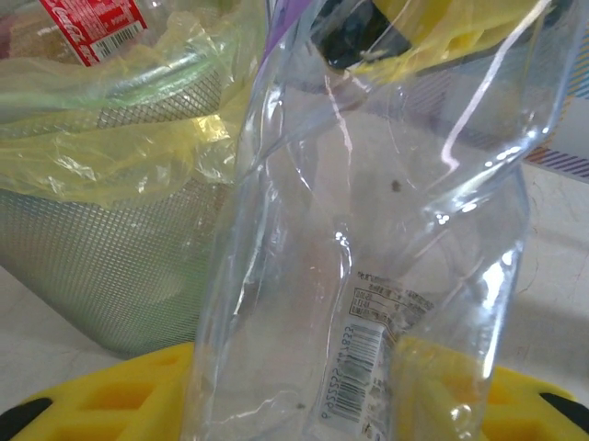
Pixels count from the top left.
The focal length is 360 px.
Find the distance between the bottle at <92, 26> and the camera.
roughly 20.8 cm
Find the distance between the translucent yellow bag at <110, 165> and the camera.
roughly 17.4 cm
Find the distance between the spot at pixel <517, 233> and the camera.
roughly 42.4 cm
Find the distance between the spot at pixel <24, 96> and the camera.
roughly 14.6 cm
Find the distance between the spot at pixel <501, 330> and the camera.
roughly 34.7 cm
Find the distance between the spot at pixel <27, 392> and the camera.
roughly 34.2 cm
